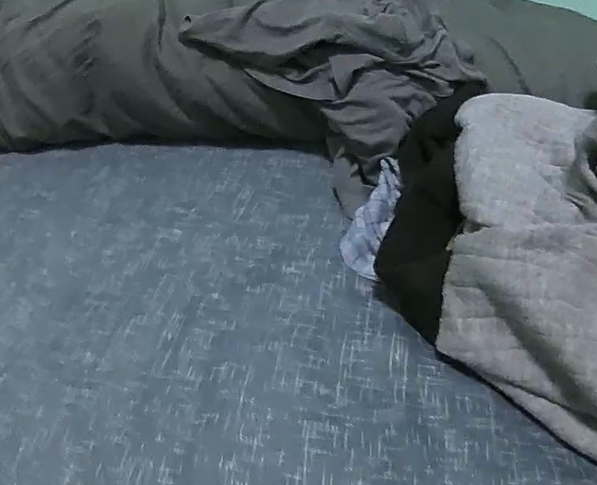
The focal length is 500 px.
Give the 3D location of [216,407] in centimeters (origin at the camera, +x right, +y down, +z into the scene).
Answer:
(-4.4, 8.5, 24.7)

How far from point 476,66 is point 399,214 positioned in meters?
0.181

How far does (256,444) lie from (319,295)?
111 millimetres

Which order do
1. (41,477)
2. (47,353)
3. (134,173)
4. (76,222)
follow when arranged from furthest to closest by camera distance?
(134,173) > (76,222) > (47,353) > (41,477)

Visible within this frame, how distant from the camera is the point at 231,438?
0.232m

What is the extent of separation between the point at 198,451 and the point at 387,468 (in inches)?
3.74

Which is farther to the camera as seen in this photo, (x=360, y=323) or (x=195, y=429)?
(x=360, y=323)

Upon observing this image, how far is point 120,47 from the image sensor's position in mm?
391

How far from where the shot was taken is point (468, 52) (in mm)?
397

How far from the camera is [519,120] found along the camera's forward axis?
318 millimetres

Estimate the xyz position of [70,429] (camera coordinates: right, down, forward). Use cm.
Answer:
(-12.4, 9.3, 23.1)

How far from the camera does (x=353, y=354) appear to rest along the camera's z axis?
279 millimetres

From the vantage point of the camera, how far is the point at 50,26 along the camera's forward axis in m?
0.391

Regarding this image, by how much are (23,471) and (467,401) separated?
0.247 m

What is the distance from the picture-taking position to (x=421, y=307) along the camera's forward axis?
0.287 meters

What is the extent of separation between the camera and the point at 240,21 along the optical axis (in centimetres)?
37.9

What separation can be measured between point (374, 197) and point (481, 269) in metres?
0.133

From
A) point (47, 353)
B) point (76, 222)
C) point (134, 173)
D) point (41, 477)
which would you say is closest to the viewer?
point (41, 477)

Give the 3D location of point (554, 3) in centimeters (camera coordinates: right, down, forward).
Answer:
(37.8, -39.9, 64.2)

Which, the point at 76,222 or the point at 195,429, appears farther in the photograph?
the point at 76,222

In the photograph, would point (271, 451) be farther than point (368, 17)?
No

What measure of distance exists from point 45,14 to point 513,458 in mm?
520

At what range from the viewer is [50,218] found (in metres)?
0.371
